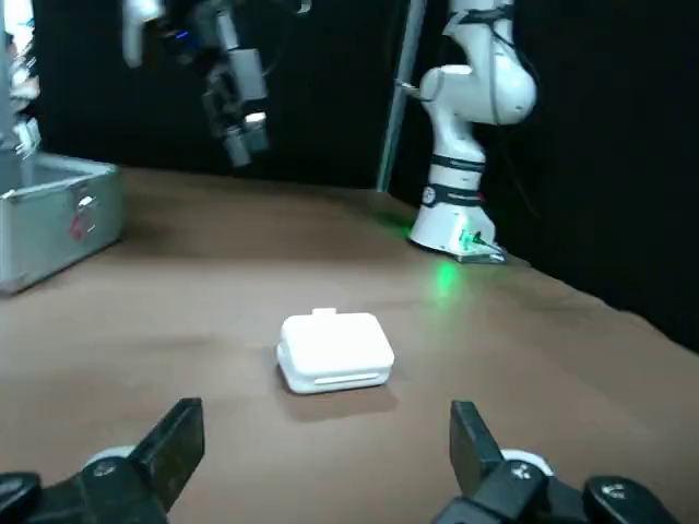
**Question:** Please report the distance between the lens and the surface at column 305, row 39.
**Answer:** 52.0 inches

**Question:** Quick one: depth of the box at column 335, row 352?
**Answer:** 16.3 inches

**Question:** Which is farther out, the surface at column 283, row 31 or the surface at column 483, row 340?
**Answer:** the surface at column 283, row 31

**Question:** Tell me how far into the scene the surface at column 628, row 403 sits, measured from the camera.
**Answer:** 19.1 inches

